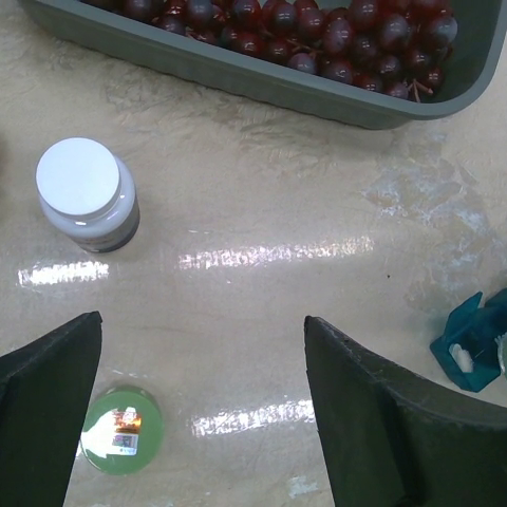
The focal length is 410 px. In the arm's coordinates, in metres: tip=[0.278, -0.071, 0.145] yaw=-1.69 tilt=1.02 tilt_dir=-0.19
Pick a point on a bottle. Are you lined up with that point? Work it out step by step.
Bottle: at (85, 184)
Going straight down, the gripper lands at: (186, 327)
Gap right in the image ≈ -0.052 m
Gap up in the image ≈ 0.066 m
Image right, in the arm's axes = (cos(yaw), sin(yaw)) = (cos(-1.69), sin(-1.69)) = (-0.119, -0.993)
Image up, in the arm's axes = (-sin(yaw), cos(yaw)) = (0.993, -0.119)
Move = gap right · image right + gap up · image up = -0.052 · (-0.119, -0.993) + 0.066 · (0.993, -0.119) = (0.072, 0.044) m
Target = tip + move = (0.278, -0.071) + (0.072, 0.044) = (0.350, -0.027) m
Length of the move = √(0.072² + 0.044²) = 0.084 m
Lined up (within 0.02 m)? 0.084 ≥ 0.02, so no
